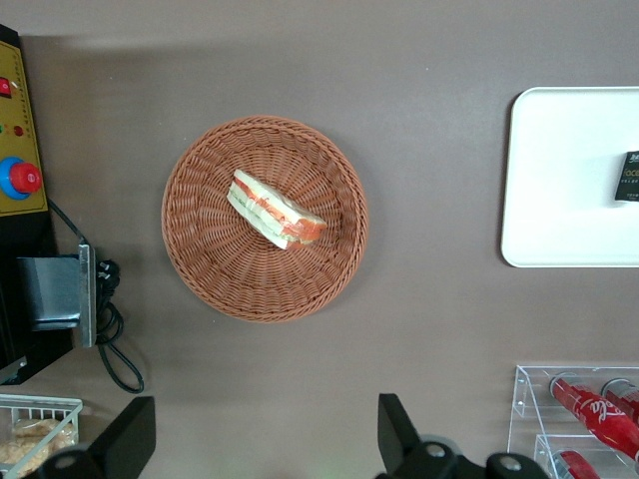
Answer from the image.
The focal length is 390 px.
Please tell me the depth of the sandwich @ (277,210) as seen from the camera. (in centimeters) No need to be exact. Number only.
49
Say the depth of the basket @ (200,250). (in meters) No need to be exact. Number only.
0.58
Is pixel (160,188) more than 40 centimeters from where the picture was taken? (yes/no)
yes
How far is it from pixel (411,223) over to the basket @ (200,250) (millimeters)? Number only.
325
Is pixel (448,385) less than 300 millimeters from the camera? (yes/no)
no
